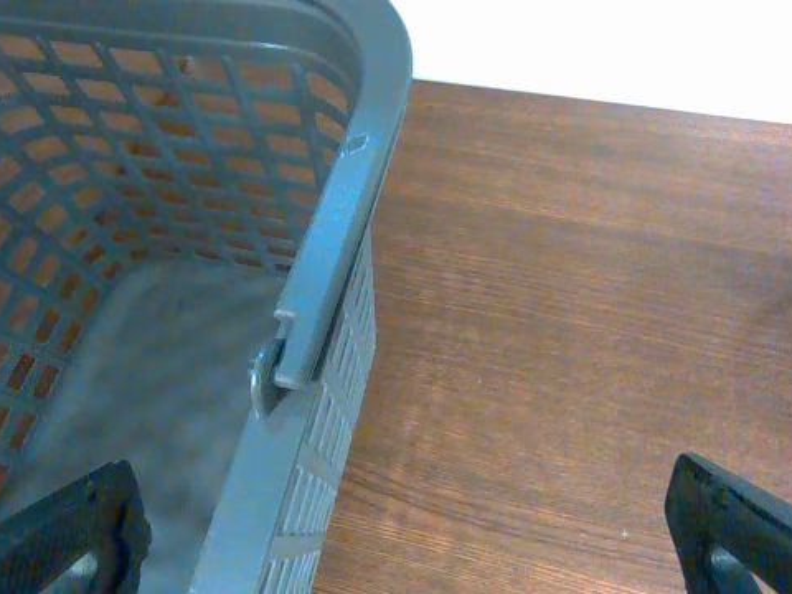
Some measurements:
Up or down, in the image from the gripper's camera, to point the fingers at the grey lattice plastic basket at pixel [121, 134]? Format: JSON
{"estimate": "up"}
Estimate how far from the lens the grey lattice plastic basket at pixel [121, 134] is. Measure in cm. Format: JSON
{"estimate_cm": 33.6}
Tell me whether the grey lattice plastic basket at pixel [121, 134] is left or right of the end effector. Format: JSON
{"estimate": "left"}
